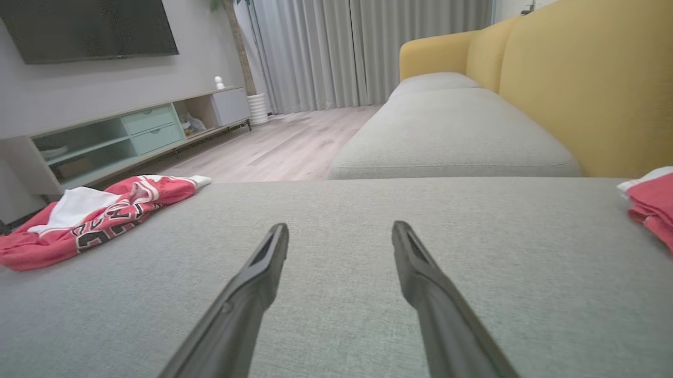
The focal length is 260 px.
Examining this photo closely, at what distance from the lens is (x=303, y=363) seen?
177mm

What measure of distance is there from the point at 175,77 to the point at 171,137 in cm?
81.1

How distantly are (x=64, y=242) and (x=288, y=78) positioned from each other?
12.769 ft

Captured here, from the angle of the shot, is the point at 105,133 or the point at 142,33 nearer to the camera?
the point at 105,133

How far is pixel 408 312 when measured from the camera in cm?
19.5

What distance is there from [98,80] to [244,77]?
1.604 metres

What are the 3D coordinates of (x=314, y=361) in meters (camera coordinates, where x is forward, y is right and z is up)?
(0.176, -0.016, -0.104)

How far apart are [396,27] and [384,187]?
11.435ft

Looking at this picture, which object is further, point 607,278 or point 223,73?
point 223,73

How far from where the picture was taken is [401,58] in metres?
2.554

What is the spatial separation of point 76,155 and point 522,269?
2.463 meters

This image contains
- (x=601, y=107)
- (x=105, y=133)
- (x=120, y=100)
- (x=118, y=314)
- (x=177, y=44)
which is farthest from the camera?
(x=177, y=44)

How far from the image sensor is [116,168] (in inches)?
68.46

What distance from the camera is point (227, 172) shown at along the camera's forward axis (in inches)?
72.66

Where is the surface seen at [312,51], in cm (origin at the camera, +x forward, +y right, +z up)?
(344.5, -33.3, 212.9)

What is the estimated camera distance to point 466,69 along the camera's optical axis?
226.2cm

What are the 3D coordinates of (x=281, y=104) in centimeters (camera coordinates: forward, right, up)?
(390.6, -84.4, 159.7)

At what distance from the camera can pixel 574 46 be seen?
0.615 m

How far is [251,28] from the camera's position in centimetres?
350.0

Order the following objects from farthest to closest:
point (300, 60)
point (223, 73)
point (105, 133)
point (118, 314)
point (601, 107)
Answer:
point (300, 60)
point (223, 73)
point (105, 133)
point (601, 107)
point (118, 314)

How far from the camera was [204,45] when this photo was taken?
278.3 cm

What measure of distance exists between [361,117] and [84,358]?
286.9cm

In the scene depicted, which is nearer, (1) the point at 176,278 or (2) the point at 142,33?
(1) the point at 176,278
